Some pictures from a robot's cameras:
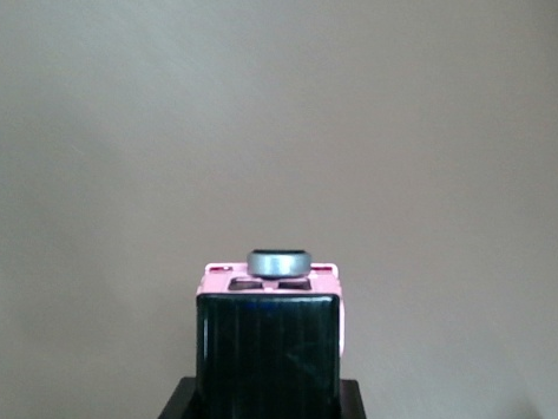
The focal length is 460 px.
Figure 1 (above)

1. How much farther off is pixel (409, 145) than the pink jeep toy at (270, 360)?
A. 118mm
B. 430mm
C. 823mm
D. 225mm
D.
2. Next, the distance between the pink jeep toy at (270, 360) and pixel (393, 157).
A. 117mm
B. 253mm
B.
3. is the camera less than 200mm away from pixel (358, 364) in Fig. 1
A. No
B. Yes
A.
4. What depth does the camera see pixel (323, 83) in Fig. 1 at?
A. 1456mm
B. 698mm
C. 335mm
C.
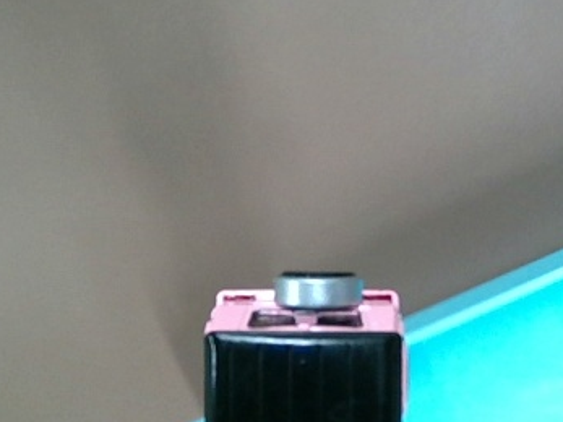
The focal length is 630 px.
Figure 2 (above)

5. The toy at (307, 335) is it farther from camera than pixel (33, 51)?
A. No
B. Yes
A.
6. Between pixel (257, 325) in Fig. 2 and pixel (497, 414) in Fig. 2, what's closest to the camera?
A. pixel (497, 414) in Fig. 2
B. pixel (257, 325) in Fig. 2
B.
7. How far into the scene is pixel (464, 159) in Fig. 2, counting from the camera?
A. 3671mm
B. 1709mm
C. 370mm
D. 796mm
C.
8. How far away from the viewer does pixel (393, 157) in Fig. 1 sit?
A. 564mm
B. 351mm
B.
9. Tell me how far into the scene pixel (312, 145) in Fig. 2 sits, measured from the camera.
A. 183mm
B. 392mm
B.
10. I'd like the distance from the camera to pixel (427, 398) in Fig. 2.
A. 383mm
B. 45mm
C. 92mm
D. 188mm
A.
